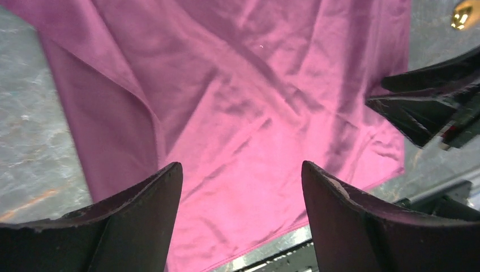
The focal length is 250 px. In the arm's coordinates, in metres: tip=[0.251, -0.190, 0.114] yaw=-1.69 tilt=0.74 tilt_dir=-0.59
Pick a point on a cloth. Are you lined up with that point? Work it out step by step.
Cloth: pixel (219, 85)
Spot straight below the gripper: (201, 132)
Gap right in the picture ≈ 0.020 m
Gap up in the picture ≈ 0.046 m
Picture right, in the arm's axes = (cos(yaw), sin(yaw)) = (cos(-1.69), sin(-1.69)) = (-0.119, -0.993)
Picture up, in the arm's axes = (-sin(yaw), cos(yaw)) = (0.993, -0.119)
Move = gap right × picture right + gap up × picture up = 0.020 × (-0.119, -0.993) + 0.046 × (0.993, -0.119) = (0.043, -0.025) m
New position = tip + move = (0.251, -0.190) + (0.043, -0.025) = (0.294, -0.215) m
Distance to move = √(0.043² + (-0.025)²) = 0.050 m
Lined up (within 0.02 m)? 0.050 ≥ 0.02, so no
